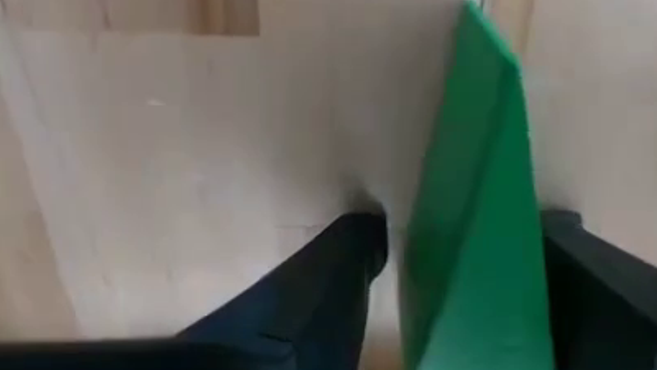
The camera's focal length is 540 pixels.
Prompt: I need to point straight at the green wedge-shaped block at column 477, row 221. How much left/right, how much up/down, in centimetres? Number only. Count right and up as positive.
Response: [0.1, 1.6]

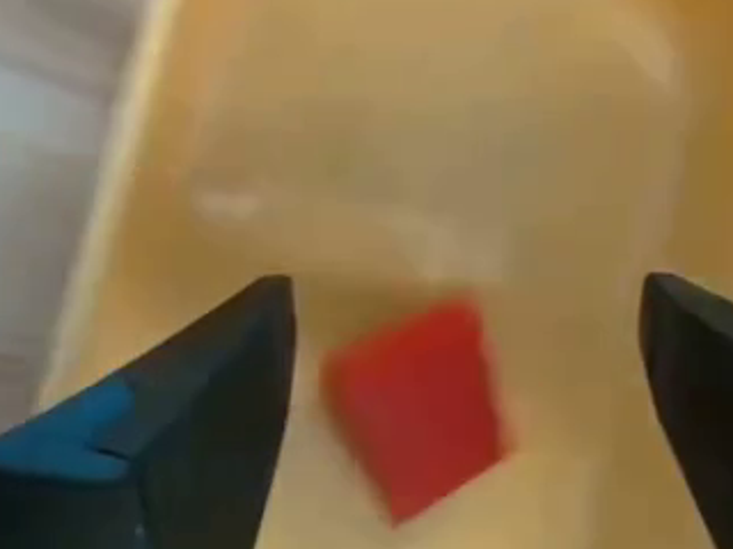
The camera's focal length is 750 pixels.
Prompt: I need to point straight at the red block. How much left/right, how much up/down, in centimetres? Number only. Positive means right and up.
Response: [-1.0, -4.4]

